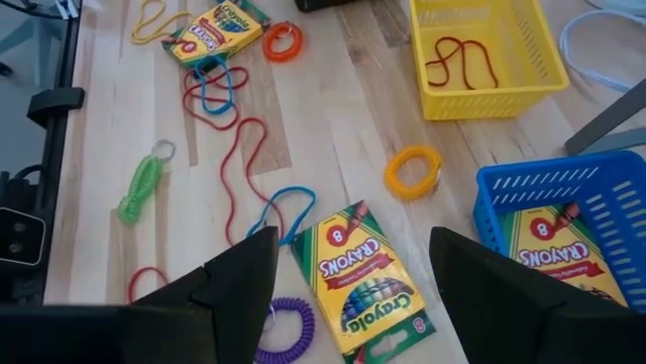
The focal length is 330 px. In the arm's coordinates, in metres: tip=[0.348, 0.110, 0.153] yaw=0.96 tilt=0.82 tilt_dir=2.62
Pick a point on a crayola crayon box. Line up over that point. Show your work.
Crayola crayon box: pixel (368, 297)
Spot straight below the gripper: (356, 298)
Offset right in the image ~ 0.009 m
Offset up in the image ~ 0.000 m
Image right, in the arm's axes = (cos(yaw), sin(yaw)) = (cos(0.96), sin(0.96)) = (0.574, 0.819)
Image up, in the arm's axes = (-sin(yaw), cos(yaw)) = (-0.819, 0.574)
Move = offset right * image right + offset up * image up = 0.009 * (0.574, 0.819) + 0.000 * (-0.819, 0.574) = (0.005, 0.007) m
Target = tip + move = (0.348, 0.110) + (0.005, 0.007) = (0.353, 0.117) m
Distance to move = sqrt(0.005**2 + 0.007**2) = 0.009 m
Lined up before the move (within 0.02 m)? 0.009 < 0.02, so yes
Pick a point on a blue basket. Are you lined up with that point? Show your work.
Blue basket: pixel (596, 180)
Spot straight below the gripper: (356, 298)
Offset right in the image ~ 0.184 m
Offset up in the image ~ 0.079 m
Image right, in the arm's axes = (cos(yaw), sin(yaw)) = (cos(0.96), sin(0.96)) = (0.574, 0.819)
Image up, in the arm's axes = (-sin(yaw), cos(yaw)) = (-0.819, 0.574)
Move = offset right * image right + offset up * image up = 0.184 * (0.574, 0.819) + 0.079 * (-0.819, 0.574) = (0.041, 0.196) m
Target = tip + move = (0.348, 0.110) + (0.041, 0.196) = (0.389, 0.306) m
Distance to move = sqrt(0.041**2 + 0.196**2) = 0.200 m
Lined up (within 0.02 m)? 0.200 >= 0.02, so no
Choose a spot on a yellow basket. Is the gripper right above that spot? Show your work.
Yellow basket: pixel (503, 23)
Spot straight below the gripper: (356, 298)
Offset right in the image ~ 0.167 m
Offset up in the image ~ 0.272 m
Image right, in the arm's axes = (cos(yaw), sin(yaw)) = (cos(0.96), sin(0.96)) = (0.574, 0.819)
Image up, in the arm's axes = (-sin(yaw), cos(yaw)) = (-0.819, 0.574)
Move = offset right * image right + offset up * image up = 0.167 * (0.574, 0.819) + 0.272 * (-0.819, 0.574) = (-0.127, 0.293) m
Target = tip + move = (0.348, 0.110) + (-0.127, 0.293) = (0.221, 0.403) m
Distance to move = sqrt((-0.127)**2 + 0.293**2) = 0.319 m
Lined up (within 0.02 m)? 0.319 >= 0.02, so no
